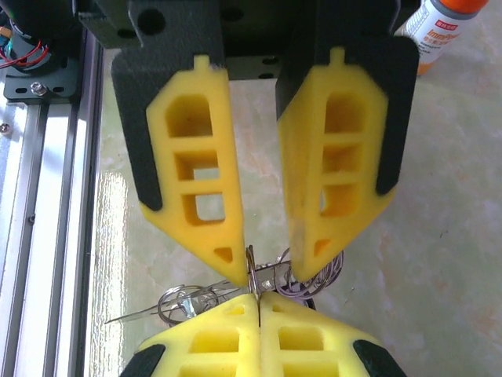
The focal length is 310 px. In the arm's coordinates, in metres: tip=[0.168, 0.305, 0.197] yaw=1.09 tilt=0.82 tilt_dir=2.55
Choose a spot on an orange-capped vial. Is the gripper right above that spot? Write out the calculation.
Orange-capped vial: at (440, 20)
Where the gripper would land: (235, 311)
Error right in the image ≈ 0.195 m
Error up in the image ≈ 0.258 m
Image right, in the arm's axes = (cos(yaw), sin(yaw)) = (cos(1.09), sin(1.09)) = (0.462, 0.887)
Image up, in the arm's axes = (-sin(yaw), cos(yaw)) = (-0.887, 0.462)
Move = error right · image right + error up · image up = 0.195 · (0.462, 0.887) + 0.258 · (-0.887, 0.462) = (-0.139, 0.292) m
New position = tip + move = (0.168, 0.305) + (-0.139, 0.292) = (0.029, 0.597) m
Length of the move = √((-0.139)² + 0.292²) = 0.323 m
Lined up (within 0.02 m)? 0.323 ≥ 0.02, so no
